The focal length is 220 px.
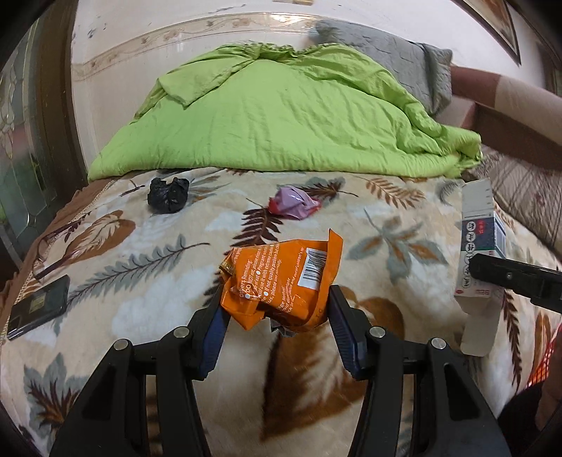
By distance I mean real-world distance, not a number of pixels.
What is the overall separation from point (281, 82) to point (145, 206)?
0.51 meters

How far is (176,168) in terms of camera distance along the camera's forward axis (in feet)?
1.57

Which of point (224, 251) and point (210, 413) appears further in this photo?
point (224, 251)

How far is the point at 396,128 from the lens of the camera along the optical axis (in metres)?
0.58

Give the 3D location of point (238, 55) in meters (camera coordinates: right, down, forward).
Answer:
(-0.131, -0.569, 0.504)

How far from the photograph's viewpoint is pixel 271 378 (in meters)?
0.14

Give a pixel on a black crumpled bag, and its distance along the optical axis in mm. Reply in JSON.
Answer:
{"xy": [168, 195], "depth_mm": 325}

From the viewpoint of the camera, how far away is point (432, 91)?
0.64 meters

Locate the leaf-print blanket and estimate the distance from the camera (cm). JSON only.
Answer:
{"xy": [158, 281], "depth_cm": 21.5}

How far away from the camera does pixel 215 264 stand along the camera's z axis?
0.24 meters

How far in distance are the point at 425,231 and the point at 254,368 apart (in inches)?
12.74

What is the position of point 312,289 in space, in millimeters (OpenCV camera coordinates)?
(16, 26, 99)

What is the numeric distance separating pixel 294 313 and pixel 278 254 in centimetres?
2.9

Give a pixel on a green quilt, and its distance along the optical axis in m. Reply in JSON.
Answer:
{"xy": [281, 116], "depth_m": 0.505}

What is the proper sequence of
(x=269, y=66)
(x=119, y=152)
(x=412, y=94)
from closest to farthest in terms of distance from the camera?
(x=119, y=152) → (x=269, y=66) → (x=412, y=94)

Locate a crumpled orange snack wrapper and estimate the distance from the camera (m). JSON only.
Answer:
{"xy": [281, 281], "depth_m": 0.094}

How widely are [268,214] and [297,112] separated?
360mm

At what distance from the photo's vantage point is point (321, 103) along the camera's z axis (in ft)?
1.76

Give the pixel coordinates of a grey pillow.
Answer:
[386, 53]

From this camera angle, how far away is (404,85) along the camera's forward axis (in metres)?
0.64

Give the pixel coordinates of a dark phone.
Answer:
[37,306]

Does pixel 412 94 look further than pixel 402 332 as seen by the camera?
Yes

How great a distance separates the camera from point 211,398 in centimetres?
12.0
